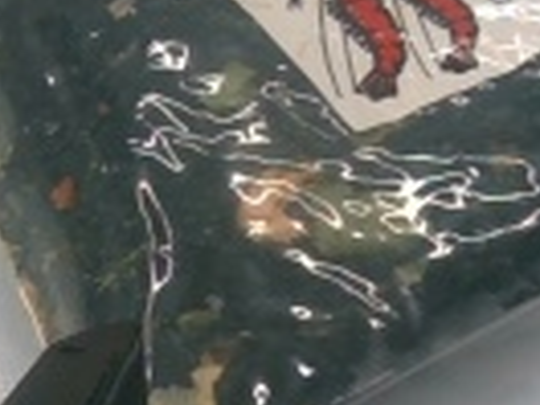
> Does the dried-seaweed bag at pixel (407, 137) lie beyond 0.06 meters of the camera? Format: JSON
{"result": true}
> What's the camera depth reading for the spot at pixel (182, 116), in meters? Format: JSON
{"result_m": 0.148}
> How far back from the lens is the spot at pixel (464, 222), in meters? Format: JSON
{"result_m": 0.129}
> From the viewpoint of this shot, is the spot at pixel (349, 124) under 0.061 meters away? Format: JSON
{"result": false}
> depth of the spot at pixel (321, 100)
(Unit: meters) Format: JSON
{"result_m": 0.147}
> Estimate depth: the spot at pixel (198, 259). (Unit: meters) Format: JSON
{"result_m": 0.130}
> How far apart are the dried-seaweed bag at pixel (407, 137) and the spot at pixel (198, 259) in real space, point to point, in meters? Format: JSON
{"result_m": 0.038}
